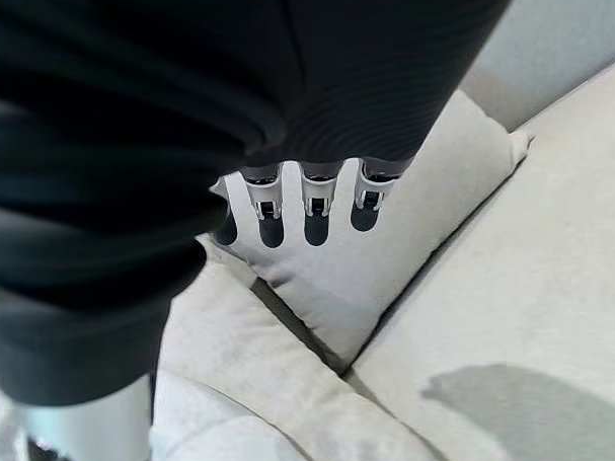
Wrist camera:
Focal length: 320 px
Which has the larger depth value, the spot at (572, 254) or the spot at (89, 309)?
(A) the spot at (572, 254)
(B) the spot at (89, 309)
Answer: (A)
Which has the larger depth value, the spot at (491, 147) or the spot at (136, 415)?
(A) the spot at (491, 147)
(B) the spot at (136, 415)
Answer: (A)
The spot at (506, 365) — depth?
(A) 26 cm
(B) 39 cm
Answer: (A)
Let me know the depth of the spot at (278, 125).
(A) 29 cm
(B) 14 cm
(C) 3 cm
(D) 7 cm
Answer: (D)
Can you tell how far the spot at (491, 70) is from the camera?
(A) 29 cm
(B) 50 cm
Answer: (B)
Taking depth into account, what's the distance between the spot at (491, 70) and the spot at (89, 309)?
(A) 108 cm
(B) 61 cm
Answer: (B)
